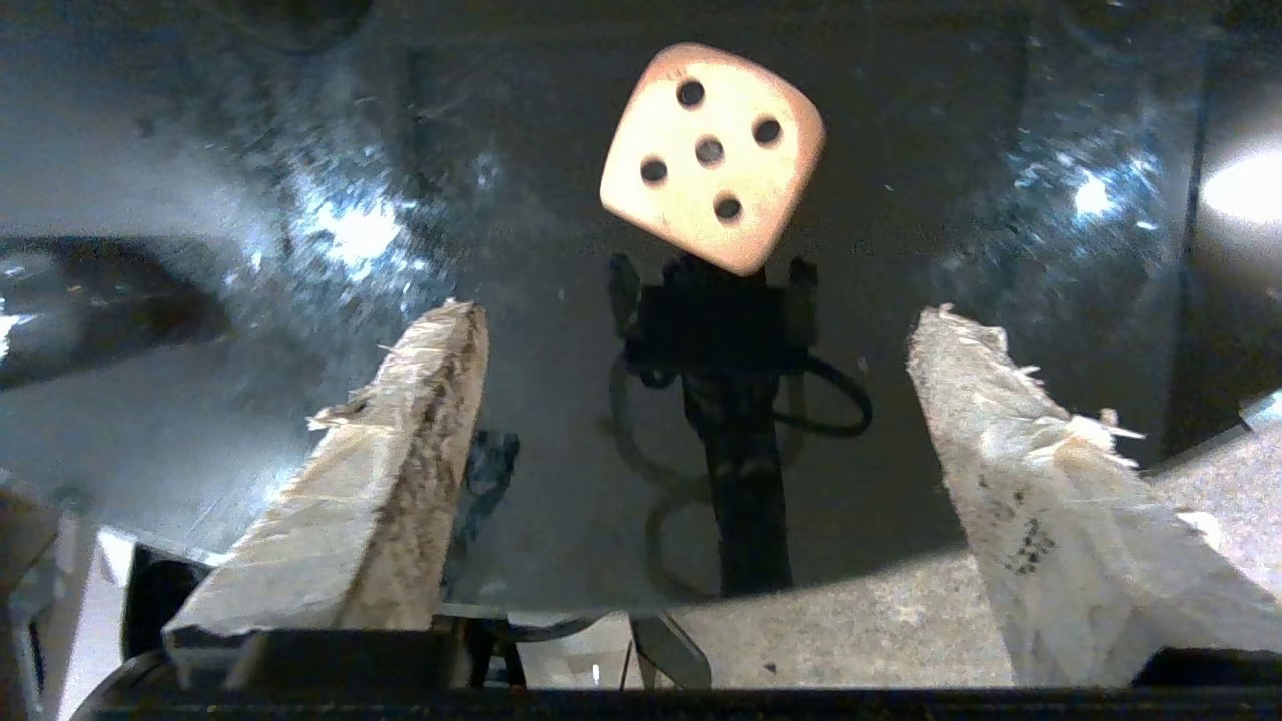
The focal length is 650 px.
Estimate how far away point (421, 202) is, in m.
0.236
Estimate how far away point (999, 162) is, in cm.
21.2
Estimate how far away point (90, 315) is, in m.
0.258
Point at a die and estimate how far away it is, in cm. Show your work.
Pixel: (718, 136)
Opposite edges: (668, 242), (756, 65)
Size in the image = sqrt((756 - 668)^2 + (242 - 65)^2) = 198 px
Real size ≈ 5.1 cm
Distance = focal length * real size / size in the image = 650 * 5.1 / 198 = 16.7 cm
